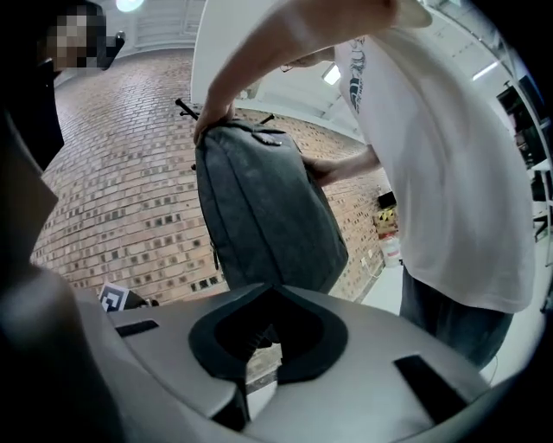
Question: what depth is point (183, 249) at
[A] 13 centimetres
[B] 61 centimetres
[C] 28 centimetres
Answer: [B]

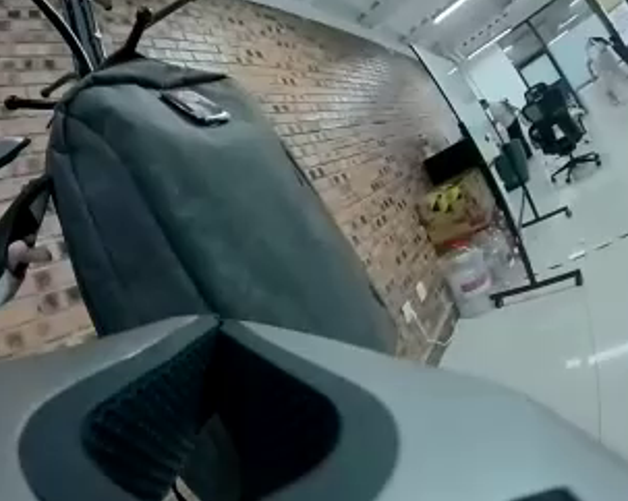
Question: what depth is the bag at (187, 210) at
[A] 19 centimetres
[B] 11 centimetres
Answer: [A]

